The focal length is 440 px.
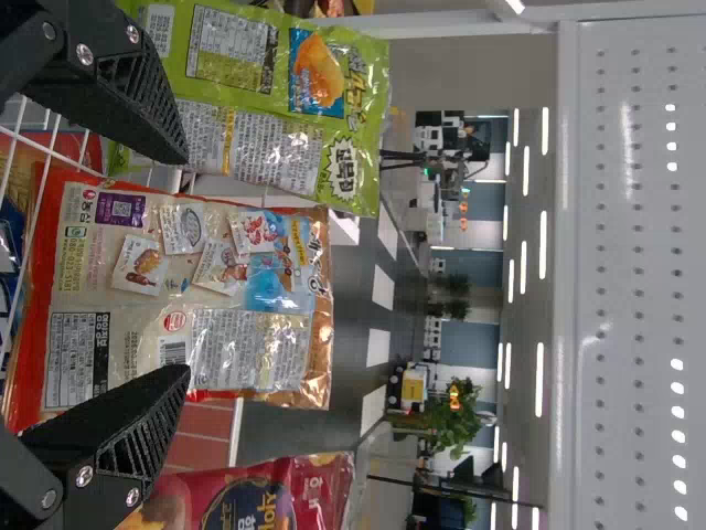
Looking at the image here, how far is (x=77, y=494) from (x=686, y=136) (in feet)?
1.33

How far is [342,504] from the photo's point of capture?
341mm

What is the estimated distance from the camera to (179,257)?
0.30 meters

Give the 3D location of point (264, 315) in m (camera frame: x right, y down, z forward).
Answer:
(-0.070, 0.039, 0.324)

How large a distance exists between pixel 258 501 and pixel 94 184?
24.7 centimetres

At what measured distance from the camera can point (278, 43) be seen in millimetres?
349

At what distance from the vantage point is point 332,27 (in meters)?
0.38

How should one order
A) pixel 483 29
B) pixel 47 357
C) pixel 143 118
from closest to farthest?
pixel 143 118 → pixel 47 357 → pixel 483 29

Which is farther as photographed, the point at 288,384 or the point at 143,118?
the point at 288,384

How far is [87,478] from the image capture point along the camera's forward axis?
0.09 meters

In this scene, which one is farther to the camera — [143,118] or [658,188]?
[658,188]

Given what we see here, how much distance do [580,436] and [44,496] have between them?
0.32 metres

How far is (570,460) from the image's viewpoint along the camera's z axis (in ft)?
0.98

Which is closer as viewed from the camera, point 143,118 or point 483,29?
point 143,118

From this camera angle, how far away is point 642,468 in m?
0.29

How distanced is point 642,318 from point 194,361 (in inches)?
12.49

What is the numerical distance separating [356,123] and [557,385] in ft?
0.86

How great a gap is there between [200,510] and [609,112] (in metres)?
0.41

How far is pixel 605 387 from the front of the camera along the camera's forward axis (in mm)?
303

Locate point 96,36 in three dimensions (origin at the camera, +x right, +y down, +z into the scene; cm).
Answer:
(-6.6, -5.7, 10.9)

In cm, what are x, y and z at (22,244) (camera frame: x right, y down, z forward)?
(-22.8, -1.2, 29.3)

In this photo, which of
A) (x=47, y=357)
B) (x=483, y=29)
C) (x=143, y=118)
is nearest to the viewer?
(x=143, y=118)

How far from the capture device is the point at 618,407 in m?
0.30
